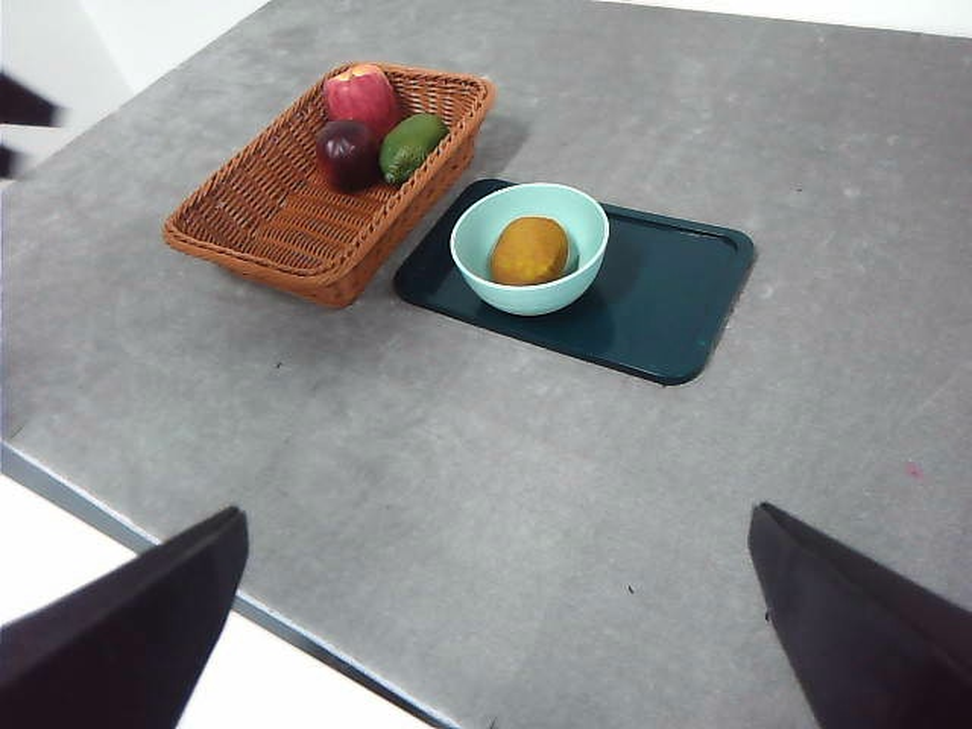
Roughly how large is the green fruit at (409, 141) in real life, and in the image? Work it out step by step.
Physical size ≈ 7.2 cm
Endpoints: (383, 172), (433, 115)
Size in pixels = √((433 − 383)² + (172 − 115)²) = 76 px
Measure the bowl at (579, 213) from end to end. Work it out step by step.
Physical size ≈ 11.6 cm
Endpoints: (451, 249), (605, 249)
Size in pixels = 605 − 451 = 154 px
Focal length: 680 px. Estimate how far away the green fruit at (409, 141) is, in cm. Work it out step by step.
Distance = focal length × physical size ÷ size in pixels = 680 × 7.2 ÷ 76 = 64.4 cm
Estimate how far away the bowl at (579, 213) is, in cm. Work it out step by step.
Distance = focal length × physical size ÷ size in pixels = 680 × 11.6 ÷ 154 = 51.2 cm
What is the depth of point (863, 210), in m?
0.565
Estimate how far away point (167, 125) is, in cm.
81.6
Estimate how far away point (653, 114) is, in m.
0.691
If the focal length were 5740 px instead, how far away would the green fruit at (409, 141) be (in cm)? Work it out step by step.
Distance = focal length × physical size ÷ size in pixels = 5740 × 7.2 ÷ 76 = 543.8 cm
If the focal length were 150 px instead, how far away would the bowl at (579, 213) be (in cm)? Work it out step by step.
Distance = focal length × physical size ÷ size in pixels = 150 × 11.6 ÷ 154 = 11.3 cm
